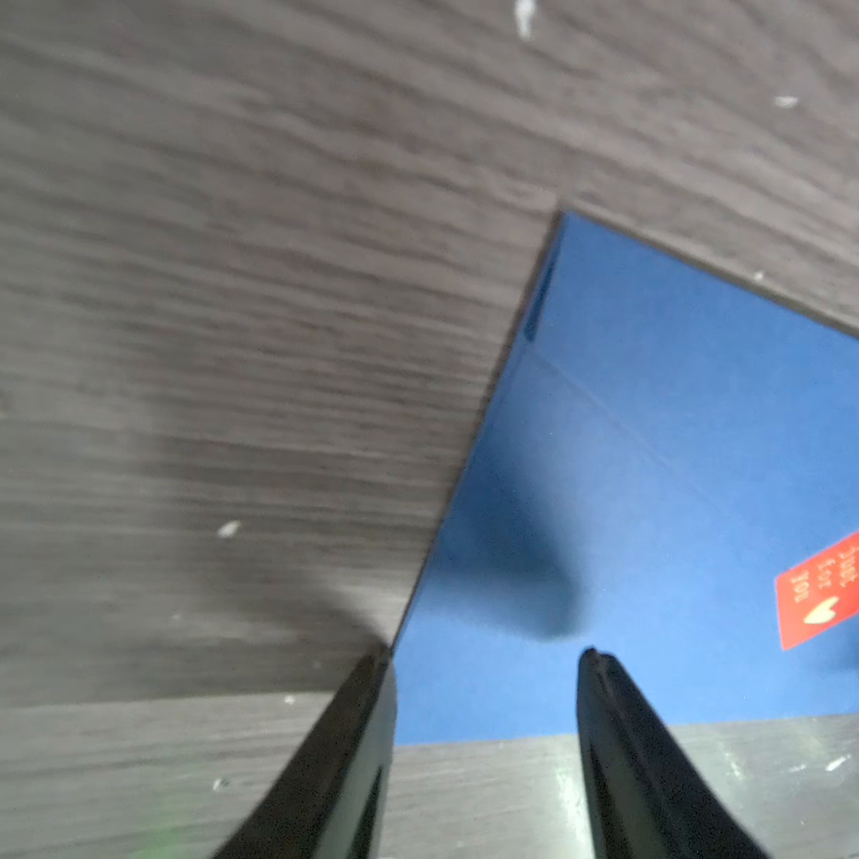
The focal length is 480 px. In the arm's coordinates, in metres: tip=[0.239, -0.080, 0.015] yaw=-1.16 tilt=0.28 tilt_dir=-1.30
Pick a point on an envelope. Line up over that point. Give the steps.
Envelope: pixel (692, 514)
Where the gripper would land: (469, 666)
Offset right in the picture ≈ 0.045 m
Offset up in the picture ≈ 0.029 m
Picture right, in the arm's axes = (cos(yaw), sin(yaw)) = (cos(-1.16), sin(-1.16)) = (0.399, -0.917)
Picture up, in the arm's axes = (-sin(yaw), cos(yaw)) = (0.917, 0.399)
Move = offset right × picture right + offset up × picture up = 0.045 × (0.399, -0.917) + 0.029 × (0.917, 0.399) = (0.045, -0.030) m
Goal = tip + move = (0.239, -0.080) + (0.045, -0.030) = (0.284, -0.110) m
Length of the move = √(0.045² + (-0.030)²) = 0.054 m
Lined up before moving (within 0.02 m)? 0.054 ≥ 0.02, so no
